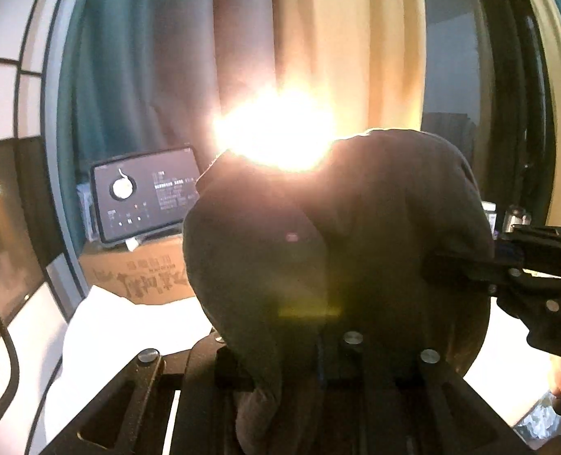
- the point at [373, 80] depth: 48.7 cm
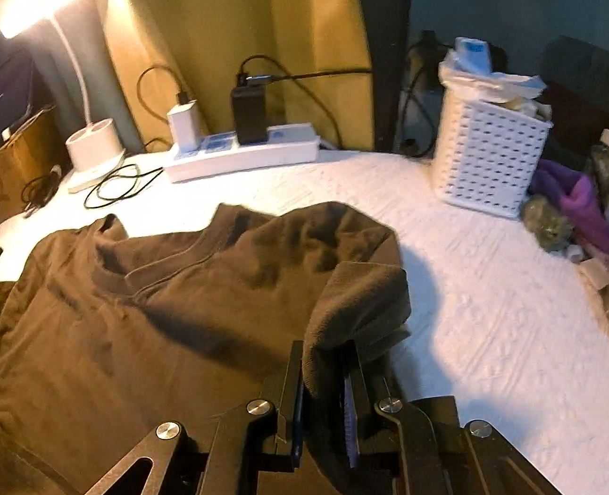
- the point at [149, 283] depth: 18.5 cm
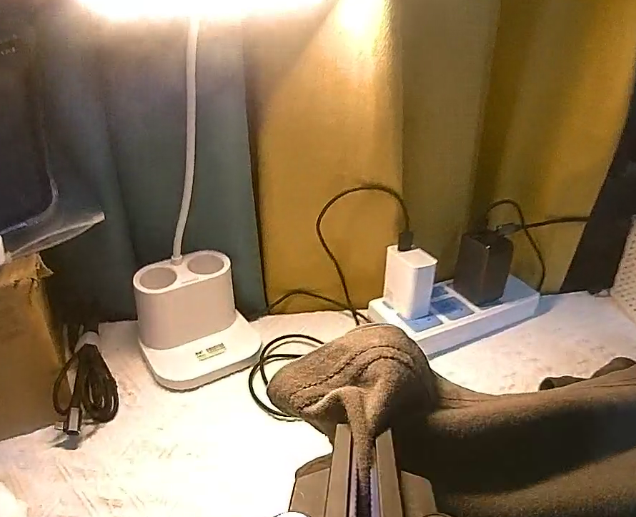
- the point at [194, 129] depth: 31.9 cm
